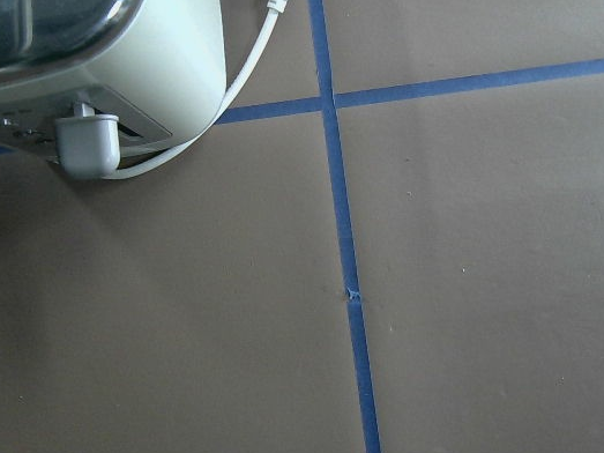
I'd like to know the distance between the point at x=574, y=372 and the point at x=134, y=128. Measure in centimetres. Around 31.8 centimeters.
I'd like to know the distance between the point at x=178, y=335 and the point at x=541, y=383. Measure in centimetres. Around 24.7 centimeters.
I'd like to know the distance between the point at x=262, y=342 and the point at x=344, y=53. Measure in centimetres. Around 20.5 centimeters.
